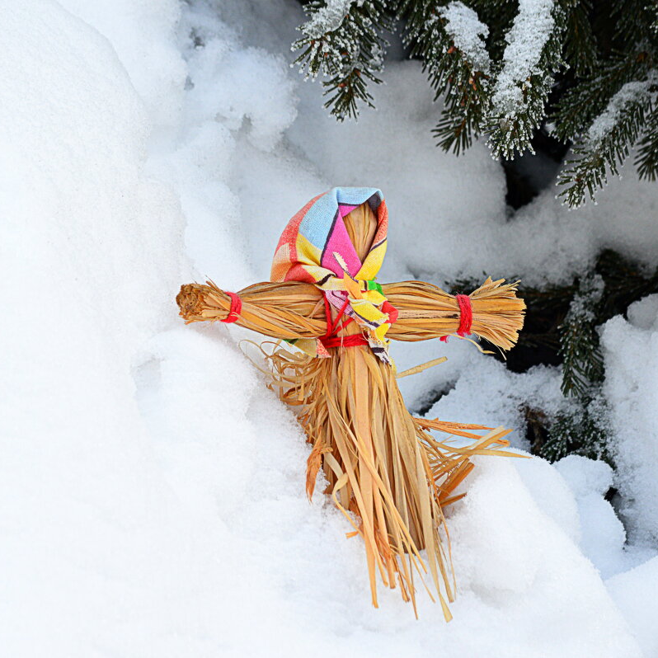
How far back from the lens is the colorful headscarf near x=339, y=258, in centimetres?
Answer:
about 56.2 cm
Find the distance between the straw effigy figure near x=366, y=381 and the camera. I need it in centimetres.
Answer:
about 56.6 cm
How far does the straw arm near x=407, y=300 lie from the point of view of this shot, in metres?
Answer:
about 0.588 m
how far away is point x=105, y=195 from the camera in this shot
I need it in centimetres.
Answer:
about 54.8 cm
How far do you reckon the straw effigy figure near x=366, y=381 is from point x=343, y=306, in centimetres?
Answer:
about 4.2 cm
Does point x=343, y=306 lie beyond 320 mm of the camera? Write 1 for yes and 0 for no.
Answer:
1
